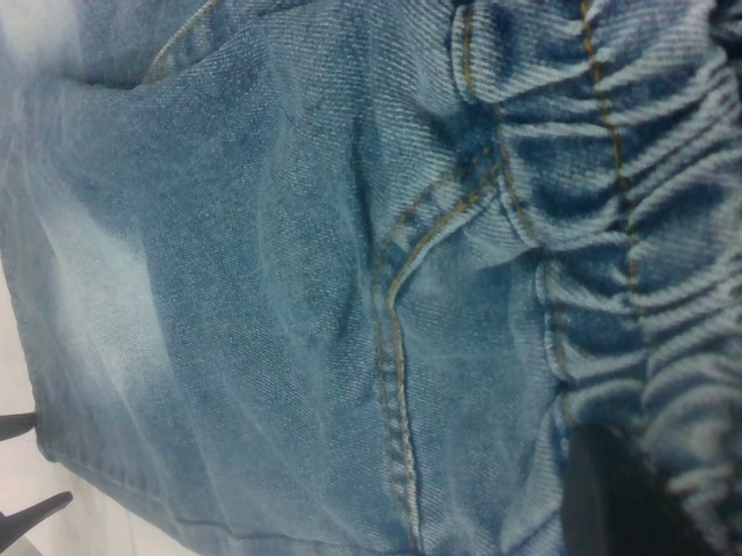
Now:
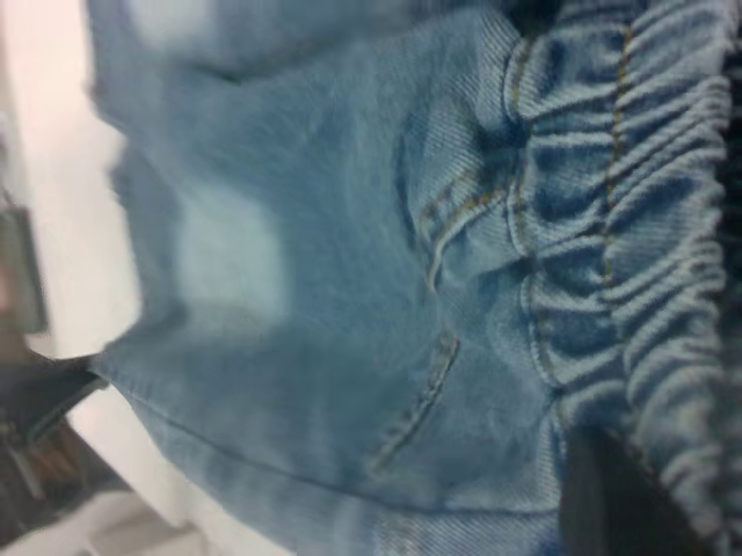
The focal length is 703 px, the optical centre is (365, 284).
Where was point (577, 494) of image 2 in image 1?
on the gripper
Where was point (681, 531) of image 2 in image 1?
on the gripper
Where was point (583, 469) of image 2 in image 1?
on the gripper
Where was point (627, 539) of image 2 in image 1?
on the gripper
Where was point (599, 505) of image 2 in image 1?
on the gripper
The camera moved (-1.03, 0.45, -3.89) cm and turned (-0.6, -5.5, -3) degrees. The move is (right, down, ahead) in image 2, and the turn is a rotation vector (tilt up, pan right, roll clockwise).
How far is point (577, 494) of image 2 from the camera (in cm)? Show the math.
Match in image 1: it moves with the camera, so can't triangulate
Depth by eye ~ 11.2 cm
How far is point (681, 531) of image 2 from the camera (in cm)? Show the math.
Match in image 1: it moves with the camera, so can't triangulate
Depth by eye ~ 9.0 cm
